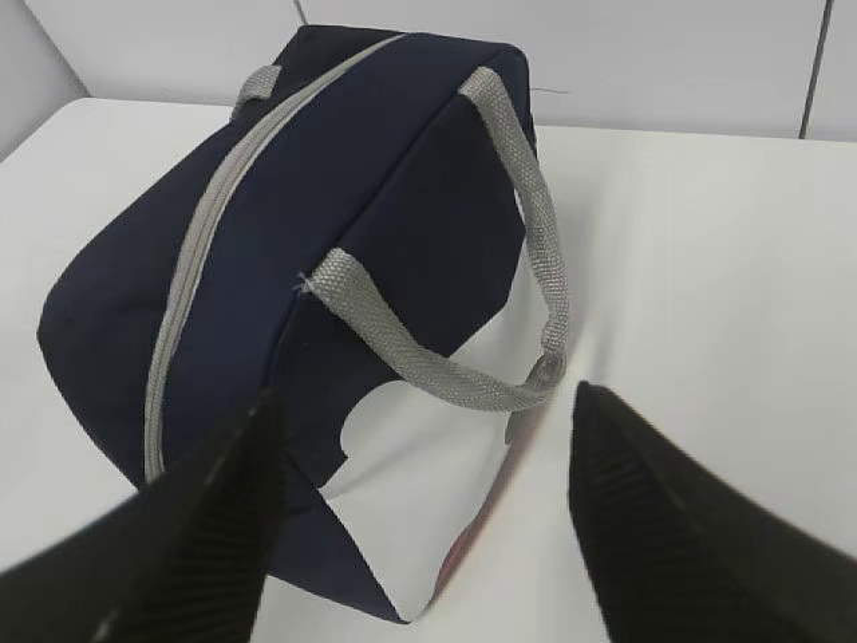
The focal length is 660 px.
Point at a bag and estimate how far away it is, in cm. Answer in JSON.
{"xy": [326, 253], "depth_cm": 21.6}
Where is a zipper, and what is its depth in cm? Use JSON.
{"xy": [230, 173], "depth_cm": 24.8}
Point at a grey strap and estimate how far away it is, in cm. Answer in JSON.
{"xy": [340, 281], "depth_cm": 21.3}
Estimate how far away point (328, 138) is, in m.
0.248
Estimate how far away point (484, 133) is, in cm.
27.0
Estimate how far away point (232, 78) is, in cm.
69.8
